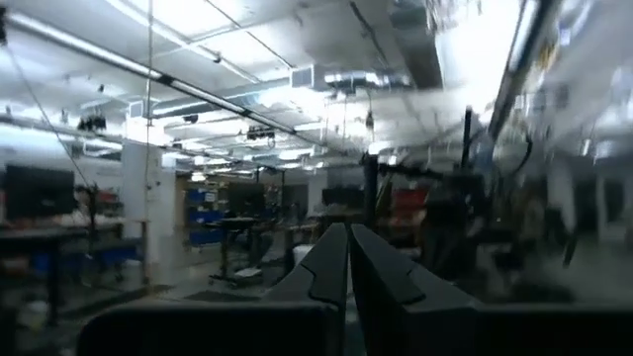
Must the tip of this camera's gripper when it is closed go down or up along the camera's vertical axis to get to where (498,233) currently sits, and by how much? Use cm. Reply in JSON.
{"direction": "down", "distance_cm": 5.4}

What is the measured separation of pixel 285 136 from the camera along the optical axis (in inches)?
225.78

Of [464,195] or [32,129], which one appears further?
[32,129]

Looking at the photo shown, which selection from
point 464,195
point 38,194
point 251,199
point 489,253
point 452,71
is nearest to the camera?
point 489,253

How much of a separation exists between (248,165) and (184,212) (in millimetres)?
1366

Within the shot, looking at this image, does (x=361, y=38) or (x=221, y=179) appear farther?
(x=221, y=179)

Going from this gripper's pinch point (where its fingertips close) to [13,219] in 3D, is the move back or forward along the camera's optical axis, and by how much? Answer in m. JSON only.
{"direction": "forward", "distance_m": 2.270}

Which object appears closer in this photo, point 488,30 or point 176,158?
point 488,30

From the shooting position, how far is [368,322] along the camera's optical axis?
3.19 inches

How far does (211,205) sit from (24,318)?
3075 mm

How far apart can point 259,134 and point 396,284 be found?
5.812 m

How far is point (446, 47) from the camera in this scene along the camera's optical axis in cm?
340.5

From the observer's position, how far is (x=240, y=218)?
15.310 feet

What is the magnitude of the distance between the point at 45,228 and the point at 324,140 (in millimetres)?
4009

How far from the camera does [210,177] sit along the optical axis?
5.686m

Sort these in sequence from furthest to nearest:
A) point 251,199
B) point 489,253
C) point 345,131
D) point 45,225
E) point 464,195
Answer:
point 345,131 > point 251,199 > point 45,225 > point 464,195 > point 489,253

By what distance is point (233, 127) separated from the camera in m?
5.681

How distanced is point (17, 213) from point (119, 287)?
2.127 meters

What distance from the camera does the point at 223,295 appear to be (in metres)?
4.035

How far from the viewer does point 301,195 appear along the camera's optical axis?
5.693 m

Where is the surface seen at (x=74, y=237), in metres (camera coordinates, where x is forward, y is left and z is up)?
(2.908, 2.246, -0.522)

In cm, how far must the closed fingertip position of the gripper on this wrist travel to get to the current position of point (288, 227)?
520.7

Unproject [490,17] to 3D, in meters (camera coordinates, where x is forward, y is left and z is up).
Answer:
(3.010, -1.621, 1.554)

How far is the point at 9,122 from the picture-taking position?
382.6 centimetres

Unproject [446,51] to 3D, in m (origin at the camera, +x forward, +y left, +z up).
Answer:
(3.472, -1.387, 1.408)

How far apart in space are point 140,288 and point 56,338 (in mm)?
1642

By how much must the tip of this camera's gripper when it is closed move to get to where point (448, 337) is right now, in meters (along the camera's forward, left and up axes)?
(-0.067, -0.007, -0.002)
